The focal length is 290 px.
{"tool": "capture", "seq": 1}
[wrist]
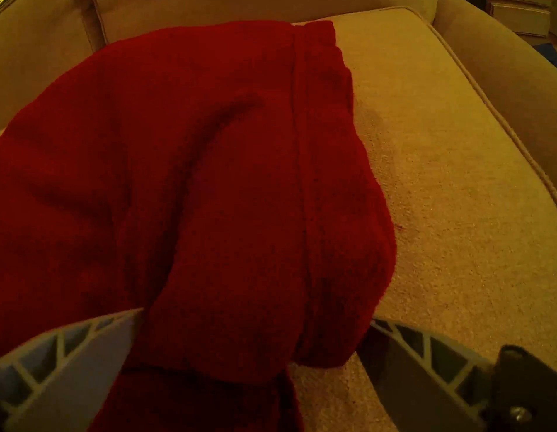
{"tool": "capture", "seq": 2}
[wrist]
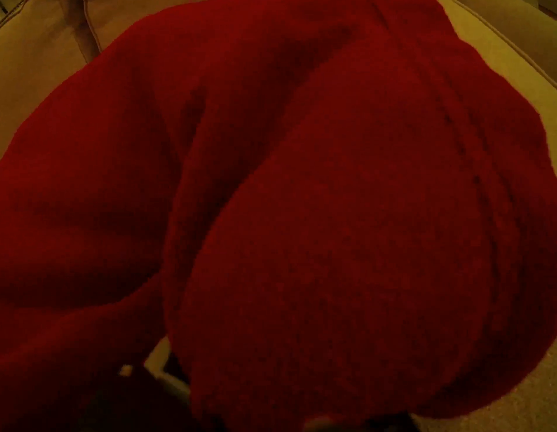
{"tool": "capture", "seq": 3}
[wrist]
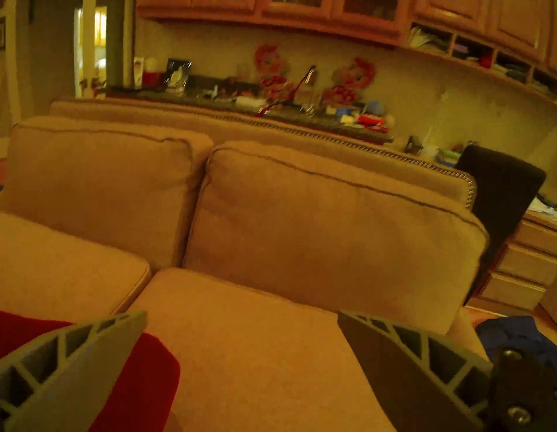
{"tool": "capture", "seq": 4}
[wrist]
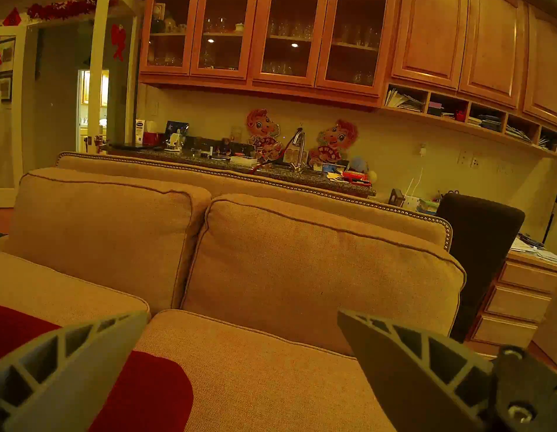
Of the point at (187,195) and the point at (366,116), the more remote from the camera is the point at (366,116).
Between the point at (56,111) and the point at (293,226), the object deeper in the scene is the point at (56,111).
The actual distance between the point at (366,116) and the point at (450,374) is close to 2.229 m.
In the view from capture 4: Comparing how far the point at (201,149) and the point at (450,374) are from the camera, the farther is the point at (201,149).
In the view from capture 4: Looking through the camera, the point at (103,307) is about 0.534 m away.
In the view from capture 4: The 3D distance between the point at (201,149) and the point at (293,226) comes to 1.739 m.
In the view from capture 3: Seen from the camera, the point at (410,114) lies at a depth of 1.957 m.
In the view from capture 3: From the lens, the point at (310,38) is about 1.889 m away.
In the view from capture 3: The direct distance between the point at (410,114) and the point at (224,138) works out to 1.647 m.
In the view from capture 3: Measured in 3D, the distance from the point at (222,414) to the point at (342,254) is 0.363 m.
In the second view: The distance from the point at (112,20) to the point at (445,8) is 0.505 m.
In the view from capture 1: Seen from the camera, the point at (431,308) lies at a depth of 0.142 m.
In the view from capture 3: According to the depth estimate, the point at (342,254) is 0.572 m from the camera.
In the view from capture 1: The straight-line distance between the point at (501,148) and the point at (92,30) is 0.703 m.
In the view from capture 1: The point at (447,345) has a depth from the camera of 0.072 m.
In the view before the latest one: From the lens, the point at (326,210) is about 0.589 m away.
